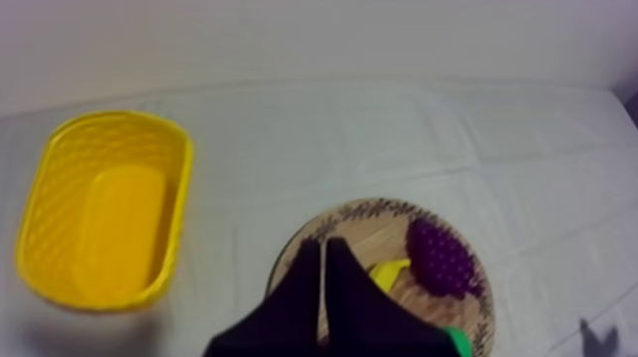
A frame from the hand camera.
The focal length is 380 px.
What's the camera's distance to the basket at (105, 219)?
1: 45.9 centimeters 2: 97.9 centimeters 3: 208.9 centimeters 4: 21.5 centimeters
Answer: 1
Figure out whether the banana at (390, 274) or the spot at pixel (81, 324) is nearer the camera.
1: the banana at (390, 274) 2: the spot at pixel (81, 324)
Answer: 2
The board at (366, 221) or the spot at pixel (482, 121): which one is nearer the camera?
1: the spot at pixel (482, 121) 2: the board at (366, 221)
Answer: 2
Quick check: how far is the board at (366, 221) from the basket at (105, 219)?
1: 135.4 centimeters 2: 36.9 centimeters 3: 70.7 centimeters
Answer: 2
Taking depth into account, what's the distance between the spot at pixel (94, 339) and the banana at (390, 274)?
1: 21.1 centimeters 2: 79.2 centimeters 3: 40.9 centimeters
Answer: 3
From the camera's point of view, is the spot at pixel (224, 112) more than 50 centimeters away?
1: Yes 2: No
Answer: 1
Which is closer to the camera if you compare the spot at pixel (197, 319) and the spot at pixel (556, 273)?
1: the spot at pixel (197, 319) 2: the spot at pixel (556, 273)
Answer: 1
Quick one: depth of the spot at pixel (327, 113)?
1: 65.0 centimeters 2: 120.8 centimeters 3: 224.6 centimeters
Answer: 1
